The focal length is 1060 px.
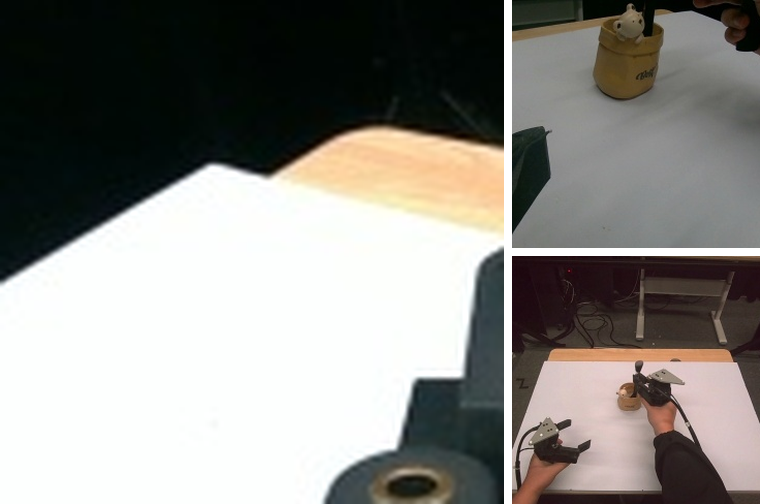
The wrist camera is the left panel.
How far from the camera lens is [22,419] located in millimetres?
388

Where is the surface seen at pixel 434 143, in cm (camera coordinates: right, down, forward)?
(9.3, -5.6, 54.0)

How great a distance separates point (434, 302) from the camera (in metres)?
0.380

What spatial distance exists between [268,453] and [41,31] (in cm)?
80.7

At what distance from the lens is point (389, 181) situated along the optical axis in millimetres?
510

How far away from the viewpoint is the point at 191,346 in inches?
15.72

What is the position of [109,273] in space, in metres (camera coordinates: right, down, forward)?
(-0.056, 0.009, 0.467)

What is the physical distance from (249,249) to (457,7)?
92.0 cm

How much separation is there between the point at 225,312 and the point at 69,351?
5.8 cm

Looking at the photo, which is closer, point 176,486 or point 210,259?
point 176,486

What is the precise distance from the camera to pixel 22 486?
0.355 meters

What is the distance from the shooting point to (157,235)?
1.598 feet

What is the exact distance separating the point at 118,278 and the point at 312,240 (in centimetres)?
8.0

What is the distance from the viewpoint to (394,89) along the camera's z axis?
1333 mm

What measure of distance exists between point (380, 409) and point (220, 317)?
0.096 metres

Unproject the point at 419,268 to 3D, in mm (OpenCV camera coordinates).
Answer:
(64, 6, 403)

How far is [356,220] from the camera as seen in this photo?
0.451m

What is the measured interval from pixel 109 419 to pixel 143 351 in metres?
0.039

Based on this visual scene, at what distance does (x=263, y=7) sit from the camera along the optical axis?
1.218 m
